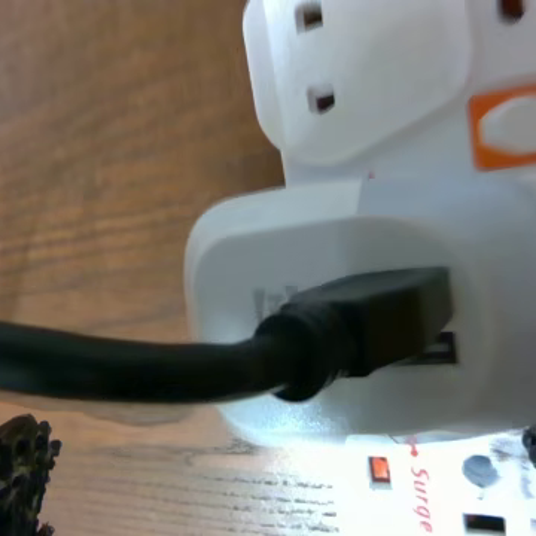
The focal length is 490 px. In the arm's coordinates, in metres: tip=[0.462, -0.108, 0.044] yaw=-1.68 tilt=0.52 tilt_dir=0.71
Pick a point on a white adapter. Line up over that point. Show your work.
White adapter: at (285, 238)
Going straight down, the gripper lands at: (268, 443)
Gap right in the image ≈ 0.007 m
Gap up in the image ≈ 0.040 m
Image right, in the arm's axes = (cos(yaw), sin(yaw)) = (cos(-1.68), sin(-1.68)) = (-0.109, -0.994)
Image up, in the arm's axes = (-sin(yaw), cos(yaw)) = (0.994, -0.109)
Move = gap right × image right + gap up × image up = 0.007 × (-0.109, -0.994) + 0.040 × (0.994, -0.109) = (0.039, -0.011) m
Goal = tip + move = (0.462, -0.108) + (0.039, -0.011) = (0.501, -0.119) m
Distance to move = √(0.039² + (-0.011)²) = 0.041 m
Already lined up (within 0.02 m)? 0.041 ≥ 0.02, so no
